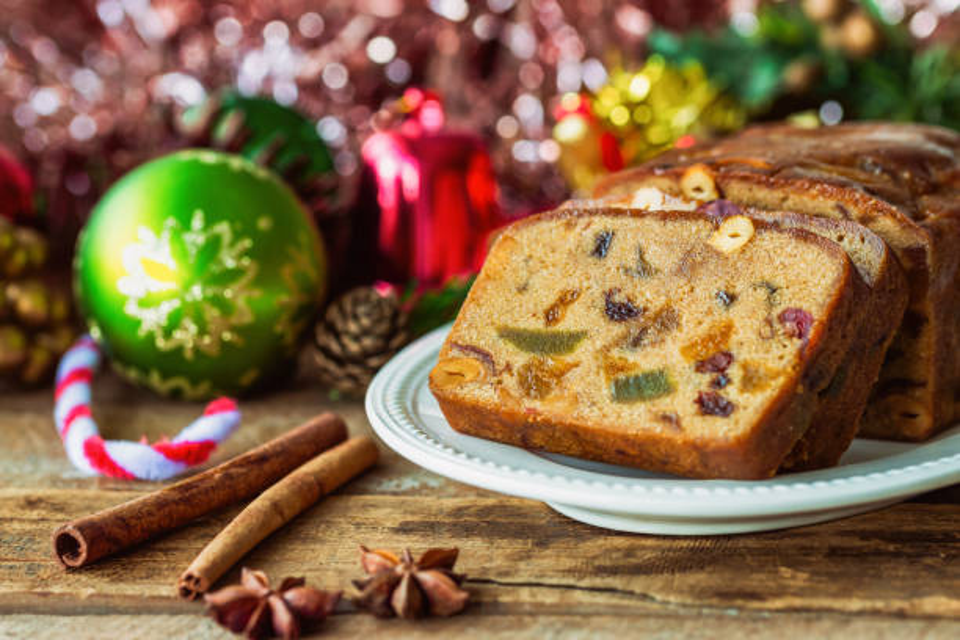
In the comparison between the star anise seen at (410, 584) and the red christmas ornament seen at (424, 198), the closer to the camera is the star anise.
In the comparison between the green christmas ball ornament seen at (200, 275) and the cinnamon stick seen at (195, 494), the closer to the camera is the cinnamon stick.
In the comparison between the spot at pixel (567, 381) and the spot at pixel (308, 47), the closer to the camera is the spot at pixel (567, 381).
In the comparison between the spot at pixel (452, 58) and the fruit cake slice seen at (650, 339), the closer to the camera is the fruit cake slice seen at (650, 339).
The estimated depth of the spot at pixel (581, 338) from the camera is 12.8 inches.
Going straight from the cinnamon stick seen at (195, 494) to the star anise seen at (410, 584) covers 2.7 inches.
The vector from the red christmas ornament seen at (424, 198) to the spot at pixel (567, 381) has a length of 6.7 inches.
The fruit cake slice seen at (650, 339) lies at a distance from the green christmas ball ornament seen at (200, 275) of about 5.7 inches.
